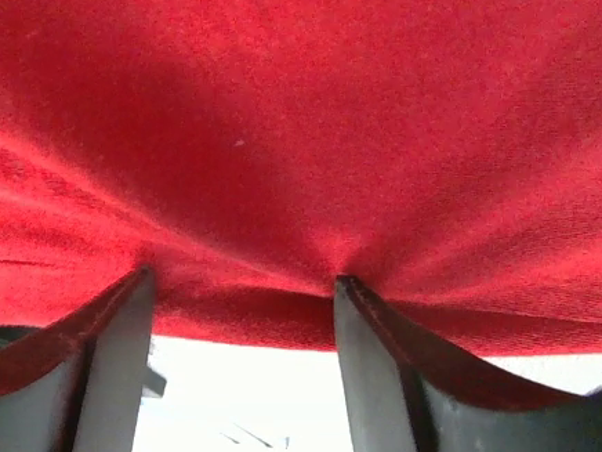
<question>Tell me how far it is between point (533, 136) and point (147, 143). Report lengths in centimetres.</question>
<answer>About 6.9 cm.</answer>
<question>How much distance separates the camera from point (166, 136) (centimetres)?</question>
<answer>Maybe 9.8 cm.</answer>
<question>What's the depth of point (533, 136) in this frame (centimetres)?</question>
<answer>The depth is 9.5 cm.</answer>
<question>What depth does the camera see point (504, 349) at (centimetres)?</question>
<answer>It's roughly 12.9 cm from the lens.</answer>
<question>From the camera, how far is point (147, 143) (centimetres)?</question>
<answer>It's about 10.0 cm away.</answer>
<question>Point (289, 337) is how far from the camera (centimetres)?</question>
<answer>It's 14.4 cm away.</answer>
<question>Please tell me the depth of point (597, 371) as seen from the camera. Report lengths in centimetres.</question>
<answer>That's 19.6 cm.</answer>
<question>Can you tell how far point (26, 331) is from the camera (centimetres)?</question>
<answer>Looks like 20.3 cm.</answer>
